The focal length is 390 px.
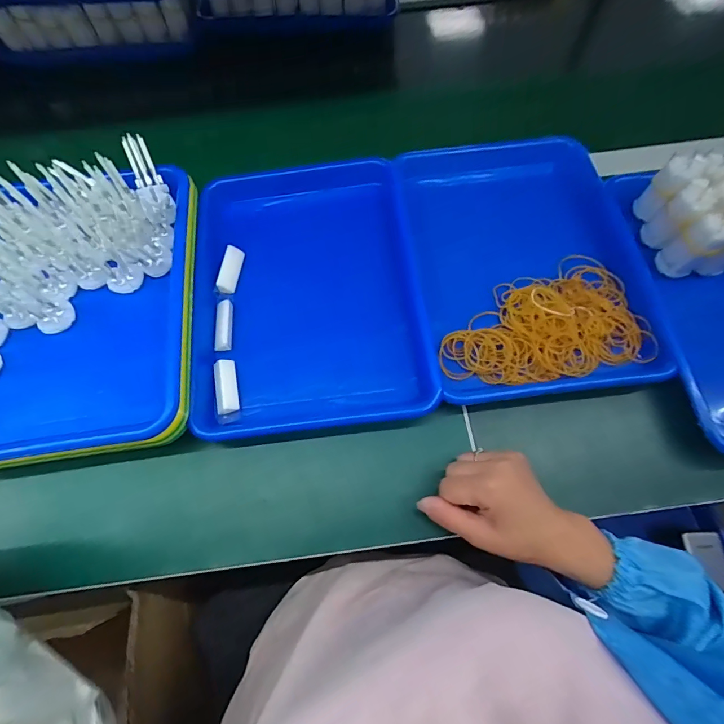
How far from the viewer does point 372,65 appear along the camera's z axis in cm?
75.6

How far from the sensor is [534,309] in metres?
0.41

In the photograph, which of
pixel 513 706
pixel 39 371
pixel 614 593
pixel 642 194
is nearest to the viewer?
pixel 513 706

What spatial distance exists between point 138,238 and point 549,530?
0.49 meters

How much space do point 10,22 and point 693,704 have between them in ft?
3.48

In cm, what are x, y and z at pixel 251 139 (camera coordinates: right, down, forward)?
(-24.6, -49.3, 86.3)

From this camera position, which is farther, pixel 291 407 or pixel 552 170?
pixel 552 170

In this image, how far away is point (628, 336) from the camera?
41.4 centimetres

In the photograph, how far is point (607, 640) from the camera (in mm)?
228

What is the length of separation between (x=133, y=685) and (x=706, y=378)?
1108 mm

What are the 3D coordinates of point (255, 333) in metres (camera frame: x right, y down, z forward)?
(-0.119, -0.032, 0.434)

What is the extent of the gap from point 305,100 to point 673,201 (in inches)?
27.95

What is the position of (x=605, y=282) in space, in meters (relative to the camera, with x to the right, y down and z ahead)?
(0.278, -0.091, 0.443)

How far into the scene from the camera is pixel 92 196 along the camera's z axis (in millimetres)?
439

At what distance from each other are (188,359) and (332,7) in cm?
65.4

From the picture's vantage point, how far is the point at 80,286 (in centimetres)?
42.4

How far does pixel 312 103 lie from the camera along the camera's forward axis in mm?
819

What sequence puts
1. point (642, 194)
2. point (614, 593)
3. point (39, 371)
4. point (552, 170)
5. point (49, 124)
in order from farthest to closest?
1. point (49, 124)
2. point (552, 170)
3. point (642, 194)
4. point (39, 371)
5. point (614, 593)

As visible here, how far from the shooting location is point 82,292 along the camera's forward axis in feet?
1.39

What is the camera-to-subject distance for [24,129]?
754 mm

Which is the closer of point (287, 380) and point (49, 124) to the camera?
point (287, 380)

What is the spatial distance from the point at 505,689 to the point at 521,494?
14.5 centimetres

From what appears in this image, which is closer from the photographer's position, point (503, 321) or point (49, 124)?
point (503, 321)
